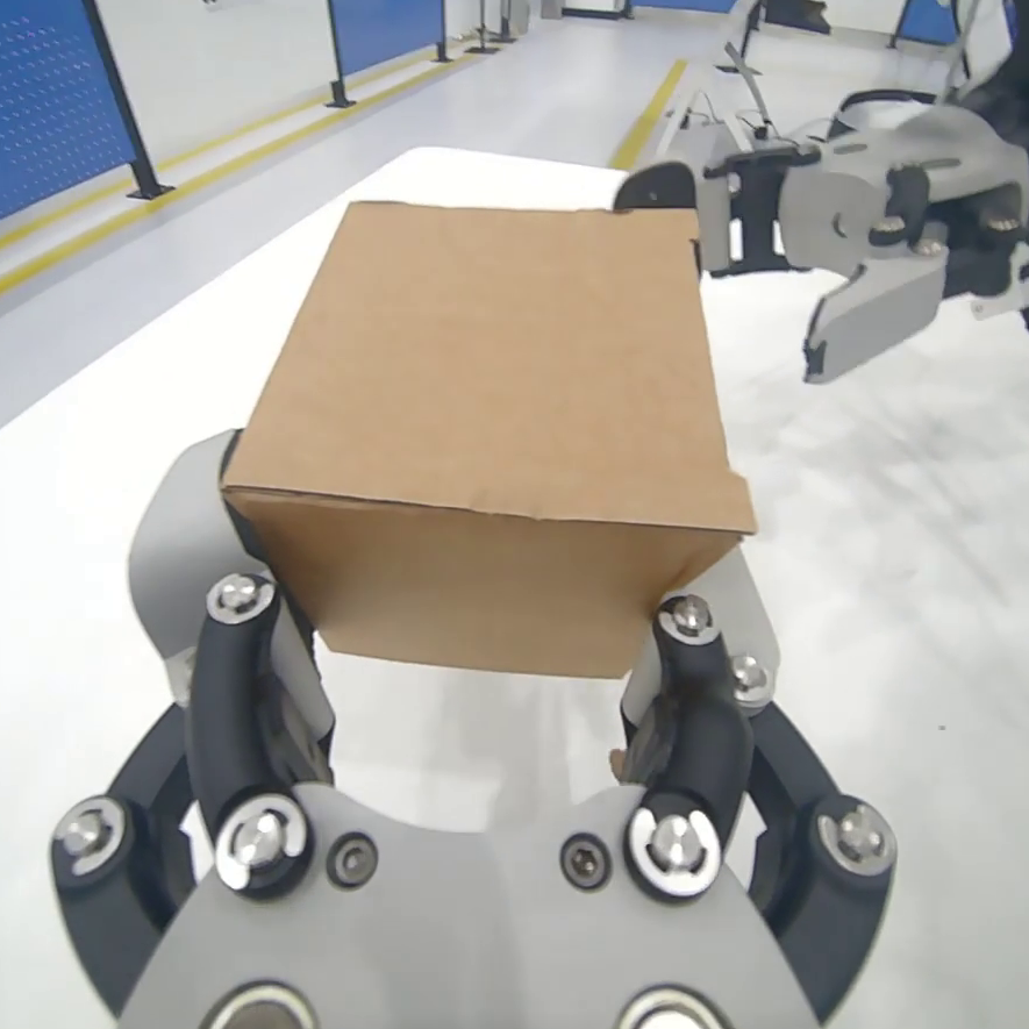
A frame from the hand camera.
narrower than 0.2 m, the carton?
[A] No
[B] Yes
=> [B]
